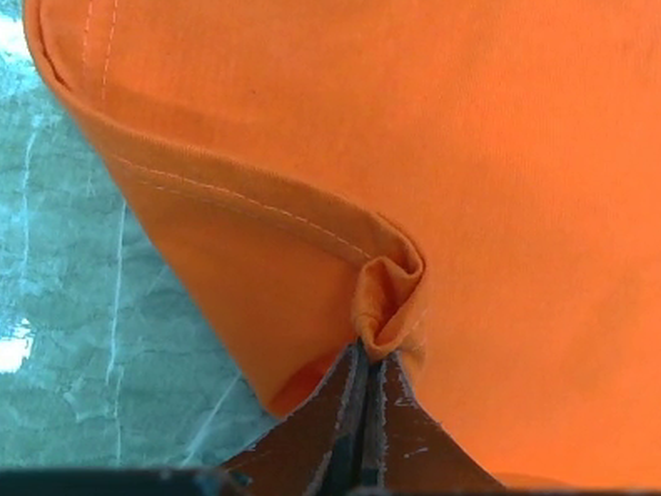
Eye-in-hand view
### What depth does the camera see pixel column 406, row 101 at?
a. 206 millimetres
b. 419 millimetres
c. 293 millimetres
a. 206 millimetres

### Can you tell me which is farther away, pixel column 483, row 62 or pixel column 82, row 67?
a. pixel column 82, row 67
b. pixel column 483, row 62
b. pixel column 483, row 62

### Compare the depth of pixel column 339, row 171 and pixel column 317, row 401. Which is farther?
a. pixel column 317, row 401
b. pixel column 339, row 171
b. pixel column 339, row 171

### Does pixel column 117, row 15 lie farther from the camera than pixel column 623, row 298?
a. Yes
b. No
b. No

### what's the real distance pixel column 82, row 67 to pixel column 623, row 298
a. 403 millimetres
b. 203 millimetres
c. 102 millimetres
d. 51 millimetres
b. 203 millimetres

